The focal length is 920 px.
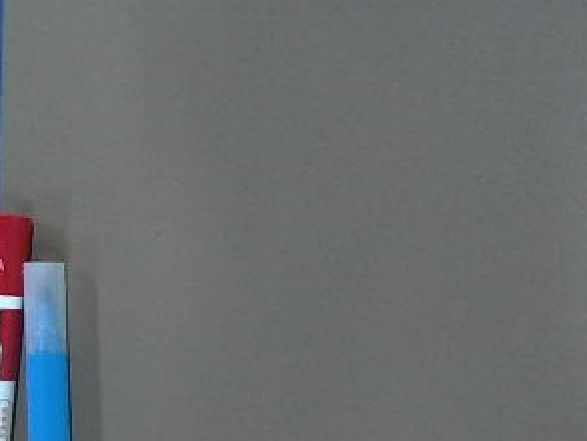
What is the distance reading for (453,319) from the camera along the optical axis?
327 mm

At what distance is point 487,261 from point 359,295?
49 mm

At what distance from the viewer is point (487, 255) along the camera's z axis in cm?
32.6

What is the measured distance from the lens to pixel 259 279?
352mm

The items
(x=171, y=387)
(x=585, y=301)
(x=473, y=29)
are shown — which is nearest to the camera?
(x=585, y=301)

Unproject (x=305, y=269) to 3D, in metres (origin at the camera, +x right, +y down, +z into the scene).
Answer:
(0.005, 0.018, 0.346)

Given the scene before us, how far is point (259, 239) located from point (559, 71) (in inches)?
4.94

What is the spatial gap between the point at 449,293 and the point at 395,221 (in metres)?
0.033

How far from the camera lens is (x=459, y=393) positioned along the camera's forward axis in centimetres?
32.4

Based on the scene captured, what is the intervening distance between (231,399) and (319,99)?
117mm

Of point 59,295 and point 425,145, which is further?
point 59,295

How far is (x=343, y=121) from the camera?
347 mm

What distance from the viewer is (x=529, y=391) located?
0.316 metres

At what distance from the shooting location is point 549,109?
0.324 metres

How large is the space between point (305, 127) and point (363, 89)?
0.026 m

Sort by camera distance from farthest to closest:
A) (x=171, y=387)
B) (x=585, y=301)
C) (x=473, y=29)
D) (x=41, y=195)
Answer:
(x=41, y=195) > (x=171, y=387) > (x=473, y=29) > (x=585, y=301)

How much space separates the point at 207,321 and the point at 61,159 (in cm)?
8.8

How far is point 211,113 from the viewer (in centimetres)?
36.4

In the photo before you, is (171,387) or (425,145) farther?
(171,387)

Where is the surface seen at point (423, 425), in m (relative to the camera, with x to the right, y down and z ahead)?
(0.047, 0.074, 0.327)

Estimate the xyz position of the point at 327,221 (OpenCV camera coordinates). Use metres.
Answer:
(0.013, 0.000, 0.345)

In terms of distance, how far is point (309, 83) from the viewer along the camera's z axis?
35.3 centimetres

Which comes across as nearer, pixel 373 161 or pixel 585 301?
pixel 585 301
